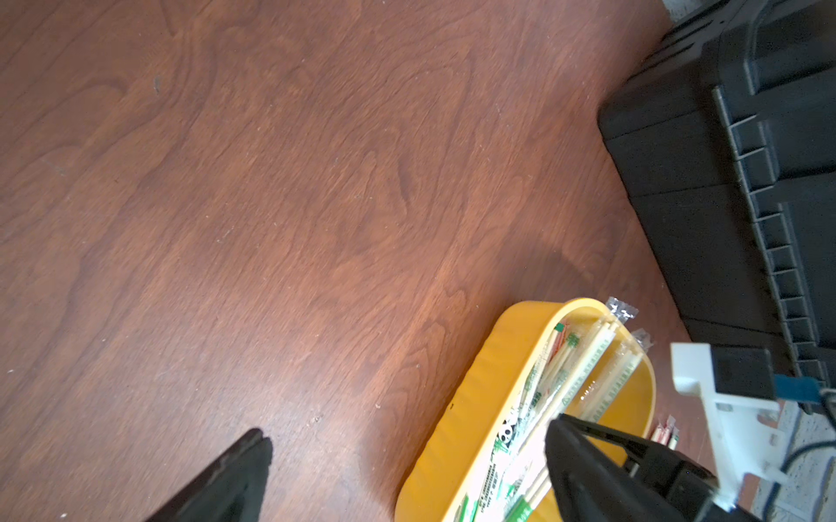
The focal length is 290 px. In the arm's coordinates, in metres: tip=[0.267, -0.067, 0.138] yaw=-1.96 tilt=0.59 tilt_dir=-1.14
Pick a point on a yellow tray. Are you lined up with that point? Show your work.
Yellow tray: pixel (460, 443)
Spot straight below the gripper: (341, 331)
Gap right in the image ~ 0.075 m
Gap up in the image ~ -0.074 m
Image right, in the arm's axes = (cos(yaw), sin(yaw)) = (cos(-1.96), sin(-1.96)) = (-0.379, -0.925)
Image up, in the arm's axes = (-sin(yaw), cos(yaw)) = (0.925, -0.379)
Move = gap right * image right + gap up * image up = 0.075 * (-0.379, -0.925) + (-0.074) * (0.925, -0.379) = (-0.097, -0.041) m
New position = tip + move = (0.267, -0.067) + (-0.097, -0.041) = (0.170, -0.108) m
Distance to move = sqrt((-0.097)**2 + (-0.041)**2) = 0.105 m
Lined up (within 0.02 m)? 0.105 >= 0.02, so no
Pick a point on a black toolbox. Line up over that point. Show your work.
Black toolbox: pixel (718, 124)
Spot straight below the gripper: (341, 331)
Gap right in the image ~ 0.271 m
Gap up in the image ~ 0.143 m
Image right, in the arm's axes = (cos(yaw), sin(yaw)) = (cos(-1.96), sin(-1.96)) = (-0.379, -0.925)
Image up, in the arm's axes = (-sin(yaw), cos(yaw)) = (0.925, -0.379)
Move = gap right * image right + gap up * image up = 0.271 * (-0.379, -0.925) + 0.143 * (0.925, -0.379) = (0.030, -0.305) m
New position = tip + move = (0.267, -0.067) + (0.030, -0.305) = (0.297, -0.372) m
Distance to move = sqrt(0.030**2 + (-0.305)**2) = 0.306 m
Already lined up (within 0.02 m)? 0.306 >= 0.02, so no
